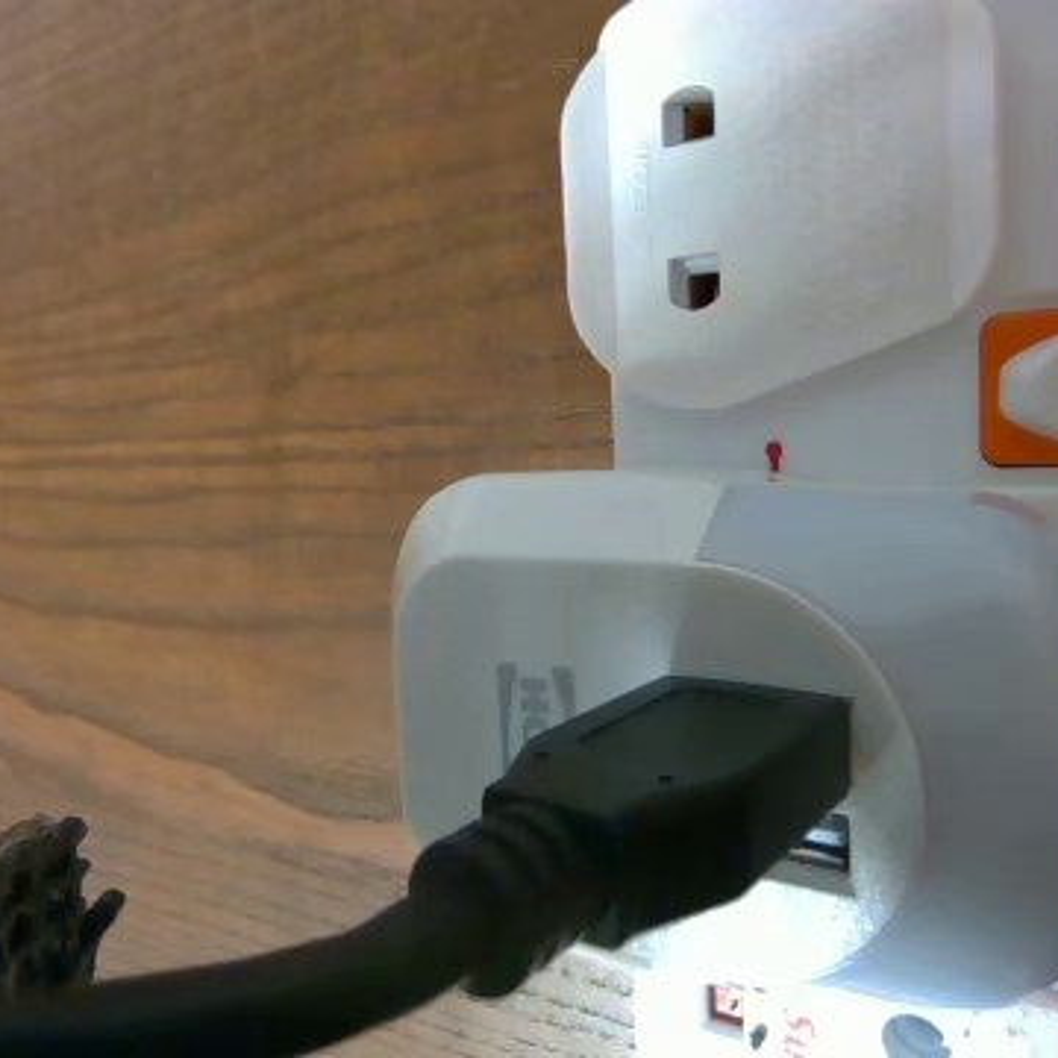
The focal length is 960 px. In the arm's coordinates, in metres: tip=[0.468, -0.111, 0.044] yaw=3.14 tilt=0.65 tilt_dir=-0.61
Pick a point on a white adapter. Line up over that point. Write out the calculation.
White adapter: at (912, 192)
Going straight down, the gripper lands at: (726, 729)
Gap right in the picture: about 0.030 m
Gap up in the picture: about 0.068 m
Picture right, in the arm's axes = (cos(yaw), sin(yaw)) = (cos(3.14), sin(3.14)) = (-1.000, 0.002)
Picture up, in the arm's axes = (-sin(yaw), cos(yaw)) = (-0.002, -1.000)
Move = gap right * picture right + gap up * picture up = 0.030 * (-1.000, 0.002) + 0.068 * (-0.002, -1.000) = (-0.030, -0.068) m
New position = tip + move = (0.468, -0.111) + (-0.030, -0.068) = (0.438, -0.179) m
Length of the move = sqrt((-0.030)^2 + (-0.068)^2) = 0.074 m
Lined up to begin with (within 0.02 m)? 0.074 >= 0.02, so no
